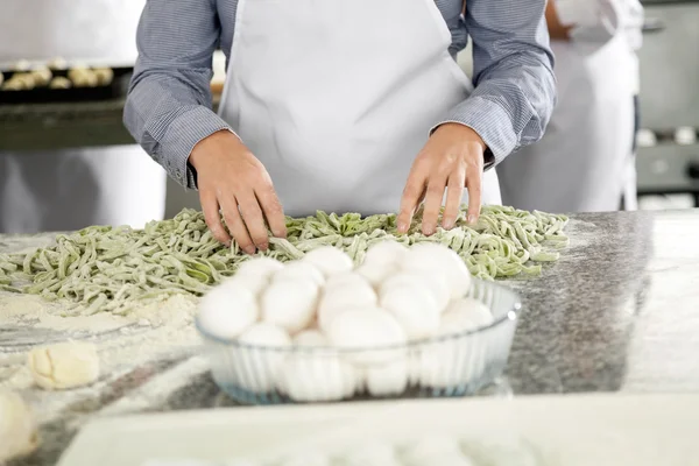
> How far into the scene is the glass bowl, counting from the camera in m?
~0.992 m.
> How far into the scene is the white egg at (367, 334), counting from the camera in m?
~0.986 m.
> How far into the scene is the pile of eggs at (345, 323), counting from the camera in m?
~0.991 m.
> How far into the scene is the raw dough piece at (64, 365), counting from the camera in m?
~1.112 m.
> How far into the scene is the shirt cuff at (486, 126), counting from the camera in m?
~1.576 m.
